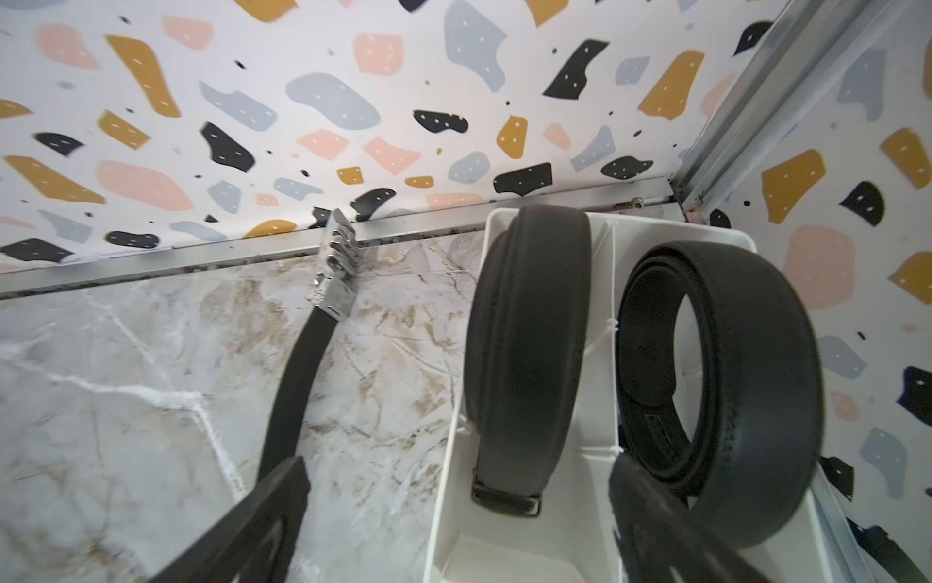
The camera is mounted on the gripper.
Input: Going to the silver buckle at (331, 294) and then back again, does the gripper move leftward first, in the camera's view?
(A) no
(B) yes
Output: B
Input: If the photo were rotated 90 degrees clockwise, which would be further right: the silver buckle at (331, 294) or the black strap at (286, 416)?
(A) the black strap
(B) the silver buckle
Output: B
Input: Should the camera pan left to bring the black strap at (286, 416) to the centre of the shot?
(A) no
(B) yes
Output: B
